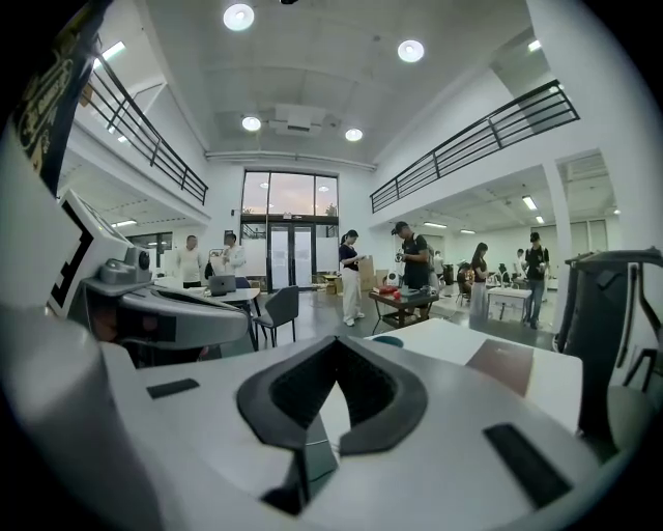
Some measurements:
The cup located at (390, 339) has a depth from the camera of 34.8 cm.
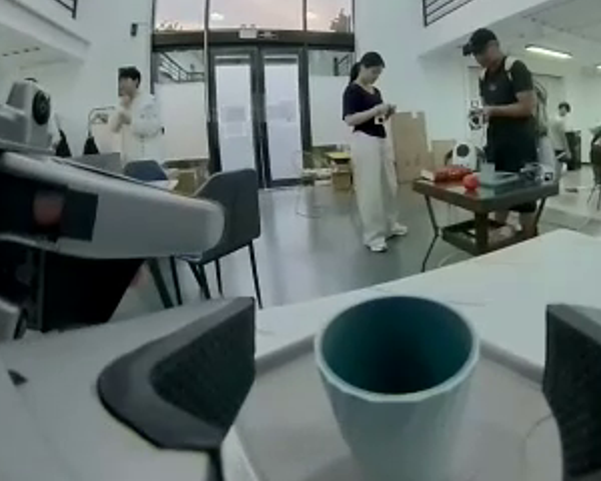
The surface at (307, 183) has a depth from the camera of 548.7 cm.
